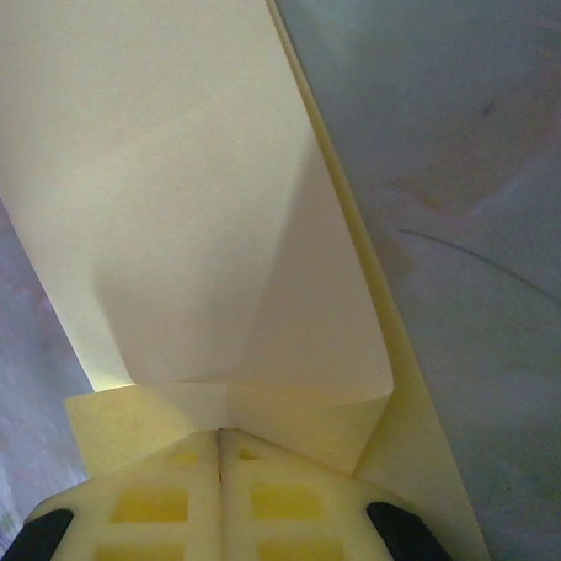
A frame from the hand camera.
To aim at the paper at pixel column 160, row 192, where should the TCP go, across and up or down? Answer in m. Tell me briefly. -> 0.010 metres left and 0.049 metres up, then it's aligned.
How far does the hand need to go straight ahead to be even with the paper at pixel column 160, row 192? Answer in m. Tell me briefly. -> About 0.010 metres.
